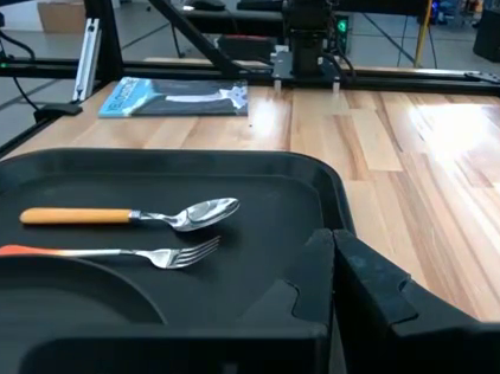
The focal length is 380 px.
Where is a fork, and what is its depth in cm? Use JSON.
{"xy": [166, 258], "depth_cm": 30.3}
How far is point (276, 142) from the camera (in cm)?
50.7
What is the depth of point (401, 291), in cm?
6.9
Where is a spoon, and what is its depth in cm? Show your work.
Location: (200, 215)
Edge pixels: (25, 224), (232, 213)
Span in pixels = √((232 - 25)² + (224 - 213)²) = 207 px
Physical span ≈ 18.1 cm
Depth = focal length · physical span / span in pixels = 380 · 18.1 / 207 = 33.2 cm
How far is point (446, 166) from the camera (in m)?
0.467
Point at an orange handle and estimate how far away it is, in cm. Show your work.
Location: (37, 215)
Edge pixels: (20, 216), (128, 216)
Span in pixels = 128 - 20 = 108 px
Physical span ≈ 9.3 cm
Depth = focal length · physical span / span in pixels = 380 · 9.3 / 108 = 32.7 cm
